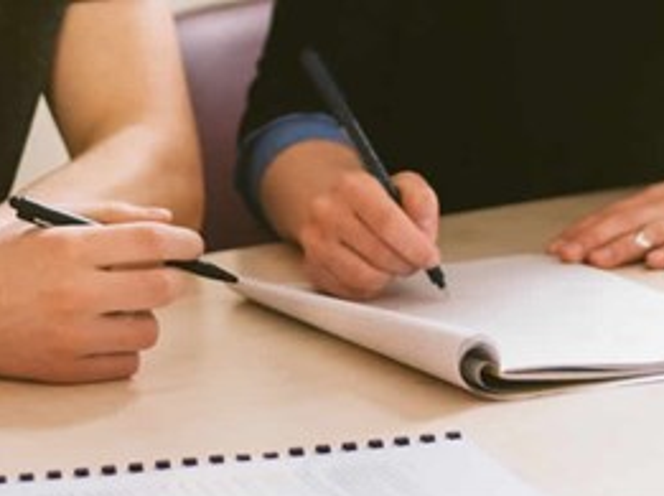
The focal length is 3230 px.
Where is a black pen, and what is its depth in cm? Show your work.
Position in the image: (354, 133)
Endpoints: (306, 49), (443, 286)
Apparent size = √((443 - 306)² + (286 - 49)²) = 274 px
Real size ≈ 15.8 cm
Distance from the camera = focal length · real size / apparent size = 3230 · 15.8 / 274 = 186.3 cm
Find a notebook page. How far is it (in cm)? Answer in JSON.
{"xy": [532, 326], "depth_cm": 171.2}
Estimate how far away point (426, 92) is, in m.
2.37
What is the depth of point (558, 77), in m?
2.33
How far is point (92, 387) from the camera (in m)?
1.65
